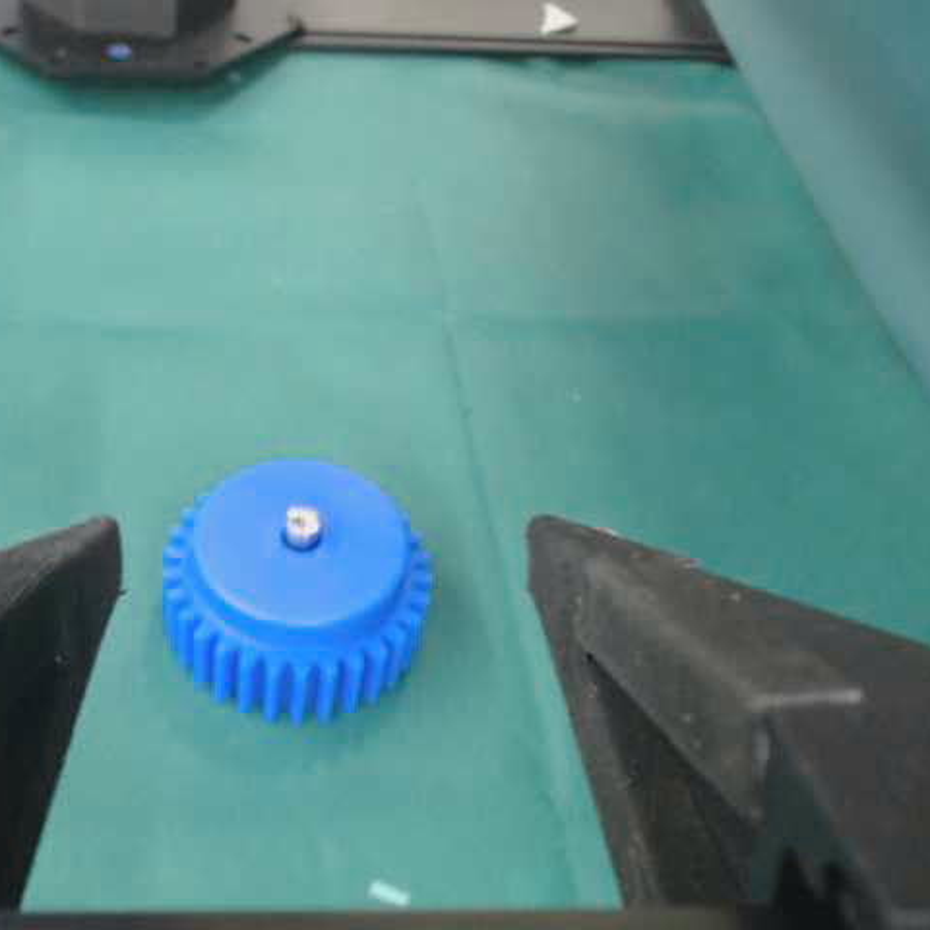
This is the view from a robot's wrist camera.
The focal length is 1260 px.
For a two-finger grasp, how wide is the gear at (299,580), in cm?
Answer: 9.0
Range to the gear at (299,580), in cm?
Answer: 40.4
